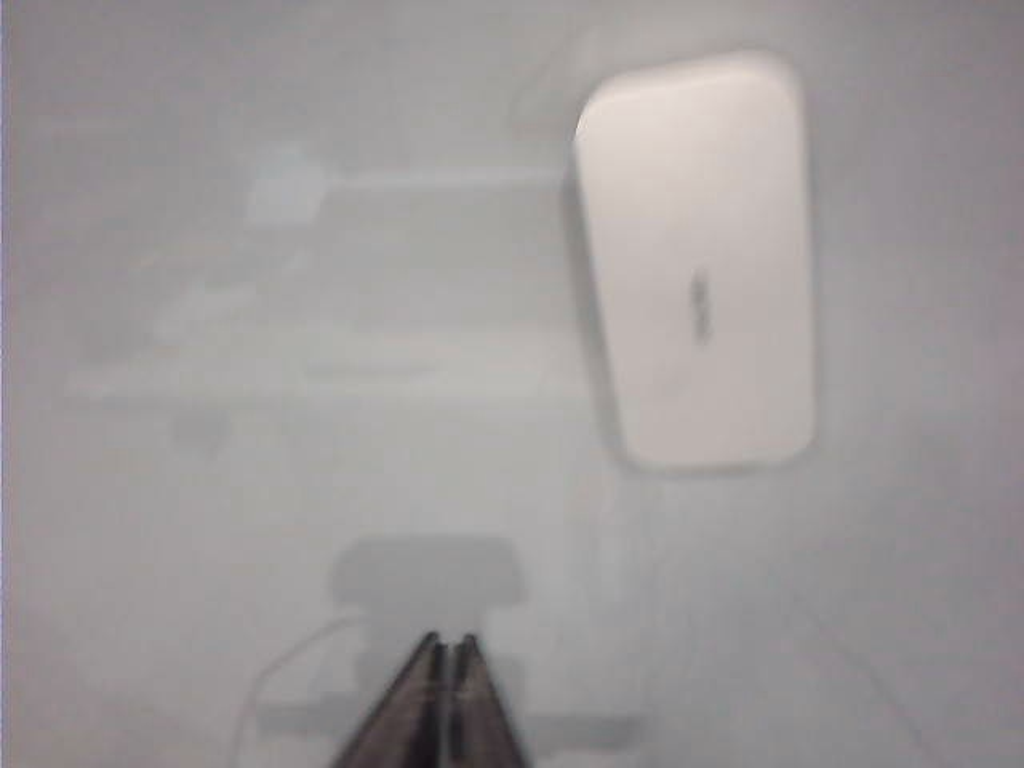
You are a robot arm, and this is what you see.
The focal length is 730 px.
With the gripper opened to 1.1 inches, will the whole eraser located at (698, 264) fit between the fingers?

No.

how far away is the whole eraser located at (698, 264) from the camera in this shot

About 9.0 inches.

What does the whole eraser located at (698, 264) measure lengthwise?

About 5.3 inches.

